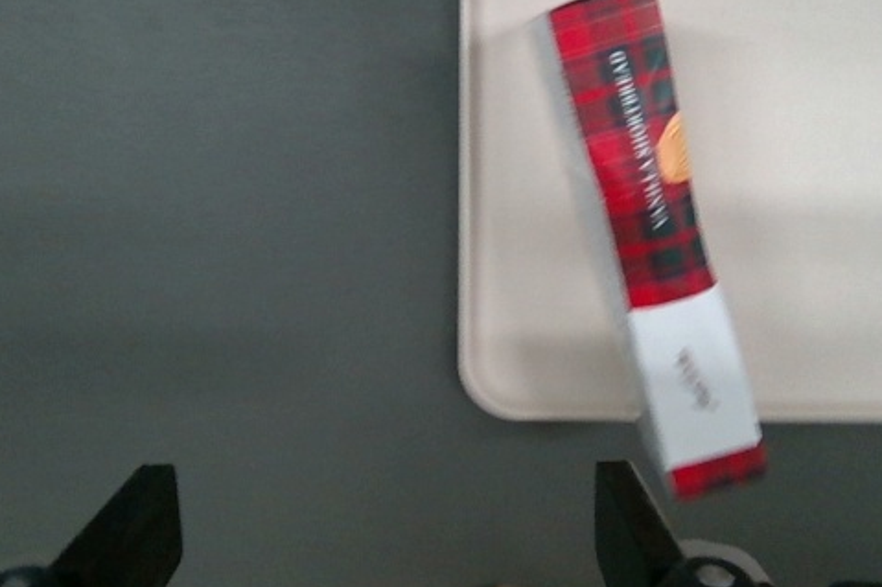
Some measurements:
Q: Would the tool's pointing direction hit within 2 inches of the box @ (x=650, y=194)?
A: no
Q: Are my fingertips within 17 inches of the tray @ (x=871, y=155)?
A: yes
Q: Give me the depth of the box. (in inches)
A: about 11.9 inches
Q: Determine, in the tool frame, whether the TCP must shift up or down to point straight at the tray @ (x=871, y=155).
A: up
